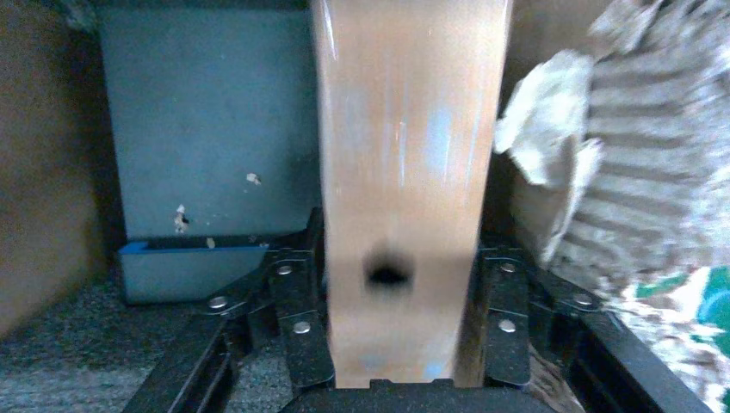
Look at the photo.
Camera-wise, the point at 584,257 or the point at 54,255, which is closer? The point at 584,257, by the look of it.
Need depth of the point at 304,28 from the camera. 0.271 meters from the camera.
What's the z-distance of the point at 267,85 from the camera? Estimated at 0.277 meters.
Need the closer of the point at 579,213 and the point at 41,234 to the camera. The point at 579,213.
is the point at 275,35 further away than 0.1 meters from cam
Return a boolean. True
